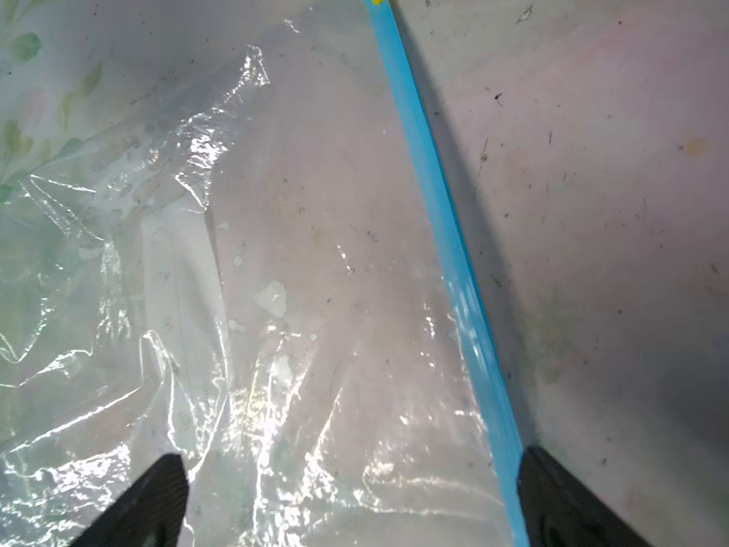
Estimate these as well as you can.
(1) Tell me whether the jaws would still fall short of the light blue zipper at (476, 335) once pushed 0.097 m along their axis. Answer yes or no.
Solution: no
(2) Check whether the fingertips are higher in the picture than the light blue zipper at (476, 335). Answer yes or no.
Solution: no
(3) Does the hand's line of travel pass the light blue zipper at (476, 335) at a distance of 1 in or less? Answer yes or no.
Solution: no
